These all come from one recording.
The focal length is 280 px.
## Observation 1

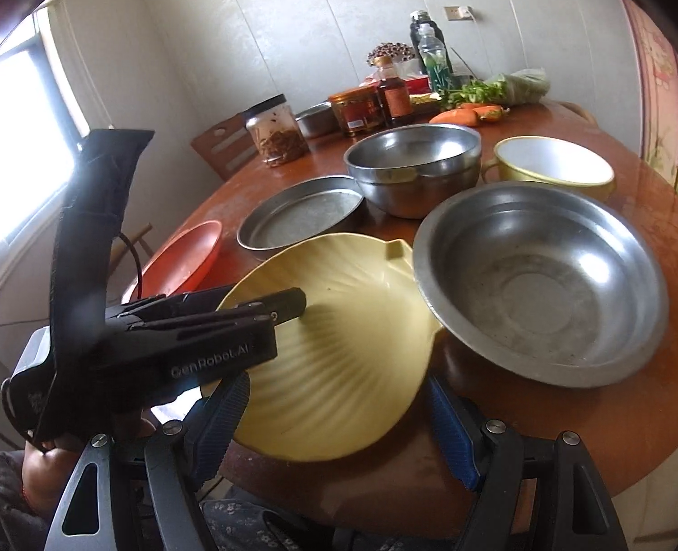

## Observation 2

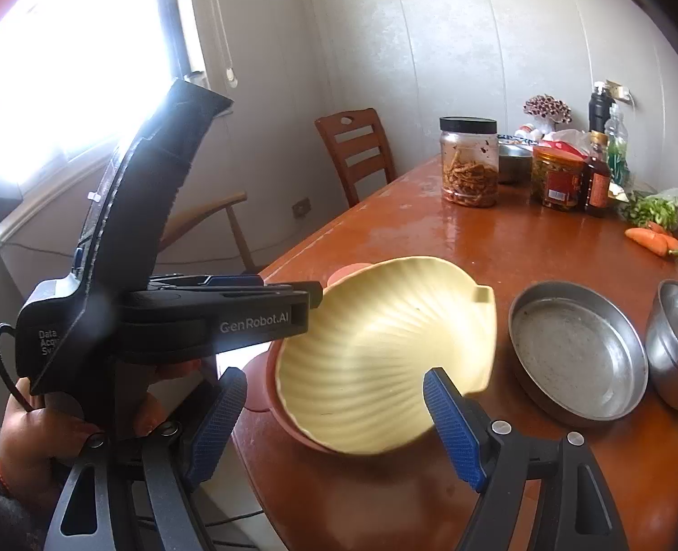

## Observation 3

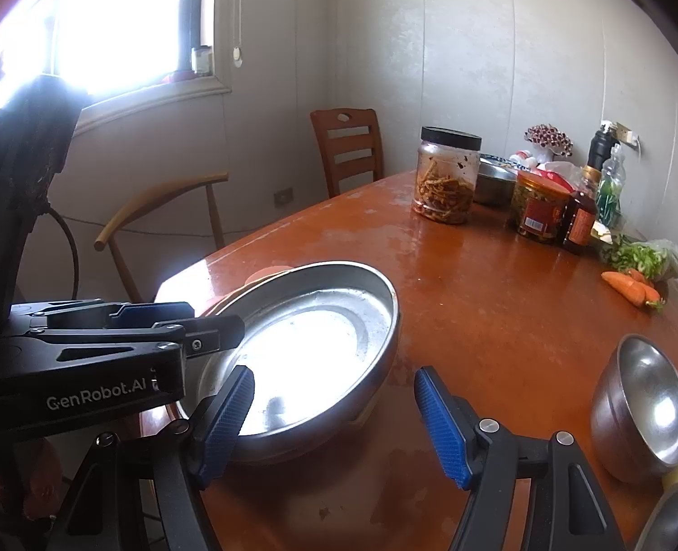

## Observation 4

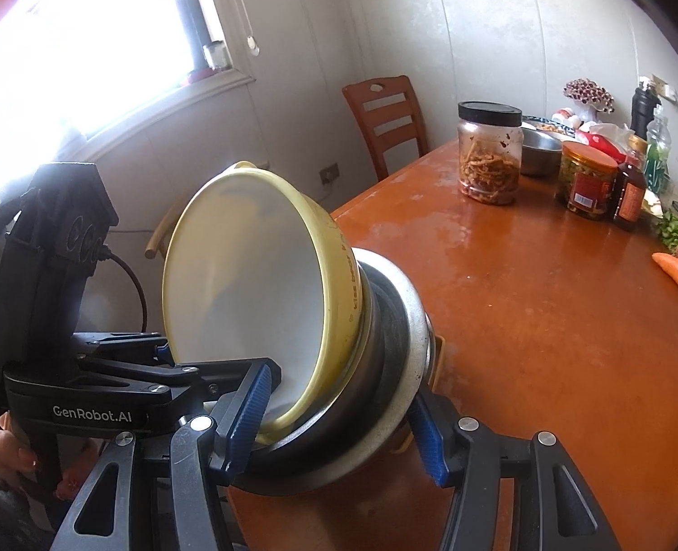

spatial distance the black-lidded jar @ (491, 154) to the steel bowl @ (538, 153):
15.4 centimetres.
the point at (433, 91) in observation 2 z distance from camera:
98.8 centimetres.
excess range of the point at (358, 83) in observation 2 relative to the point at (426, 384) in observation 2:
103.8 centimetres.
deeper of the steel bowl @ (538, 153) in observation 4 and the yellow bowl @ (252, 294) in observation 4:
The steel bowl.
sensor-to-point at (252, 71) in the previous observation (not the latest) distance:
84.4 centimetres.
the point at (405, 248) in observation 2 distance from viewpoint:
32.4 centimetres.
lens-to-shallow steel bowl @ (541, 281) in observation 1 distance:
14.4 centimetres.
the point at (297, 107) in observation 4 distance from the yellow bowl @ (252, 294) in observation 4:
110.1 centimetres.
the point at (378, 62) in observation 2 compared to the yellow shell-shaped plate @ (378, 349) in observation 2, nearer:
The yellow shell-shaped plate @ (378, 349) in observation 2.
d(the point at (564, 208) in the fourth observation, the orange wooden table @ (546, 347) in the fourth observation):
27.7 centimetres.
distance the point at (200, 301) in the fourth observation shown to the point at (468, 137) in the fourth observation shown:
36.8 centimetres.
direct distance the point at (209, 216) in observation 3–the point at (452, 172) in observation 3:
80.2 centimetres.
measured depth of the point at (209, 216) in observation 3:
87.9 centimetres.
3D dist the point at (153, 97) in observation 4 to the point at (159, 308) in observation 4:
74.3 centimetres.
